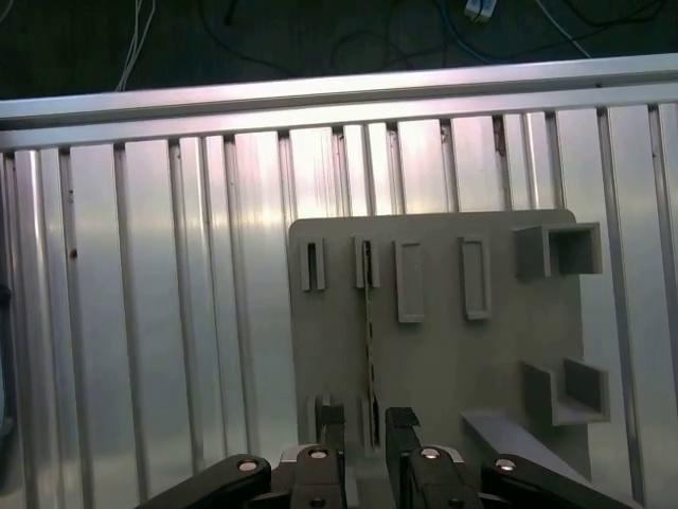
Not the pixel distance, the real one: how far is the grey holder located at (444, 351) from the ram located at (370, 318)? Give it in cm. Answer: 5.8
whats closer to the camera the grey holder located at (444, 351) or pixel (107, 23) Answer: grey holder located at (444, 351)
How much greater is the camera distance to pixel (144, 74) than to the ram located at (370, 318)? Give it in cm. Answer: 83.5
